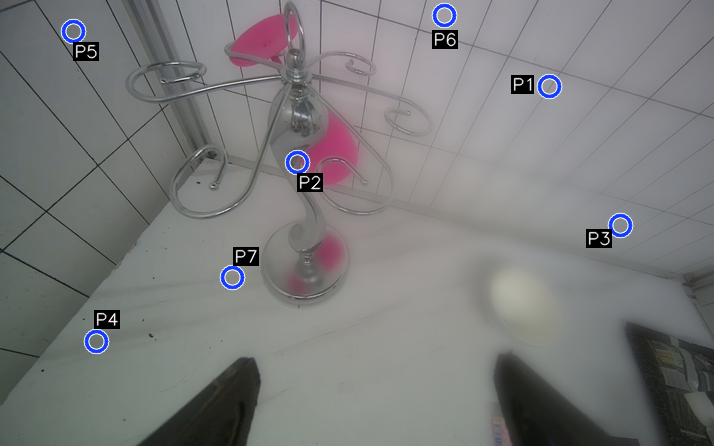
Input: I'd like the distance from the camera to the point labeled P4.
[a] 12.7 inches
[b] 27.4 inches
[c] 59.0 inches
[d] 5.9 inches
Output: [a]
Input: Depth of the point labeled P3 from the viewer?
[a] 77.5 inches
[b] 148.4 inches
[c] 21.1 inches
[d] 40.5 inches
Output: [c]
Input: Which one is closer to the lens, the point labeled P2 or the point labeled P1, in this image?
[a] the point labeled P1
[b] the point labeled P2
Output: [b]
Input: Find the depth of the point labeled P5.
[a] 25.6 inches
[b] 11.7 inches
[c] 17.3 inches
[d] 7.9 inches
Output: [b]
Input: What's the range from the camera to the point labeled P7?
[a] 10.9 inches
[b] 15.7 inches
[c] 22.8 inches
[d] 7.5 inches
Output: [b]
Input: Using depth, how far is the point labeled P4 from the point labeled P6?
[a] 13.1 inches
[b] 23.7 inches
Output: [b]
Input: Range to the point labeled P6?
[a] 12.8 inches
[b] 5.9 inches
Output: [a]
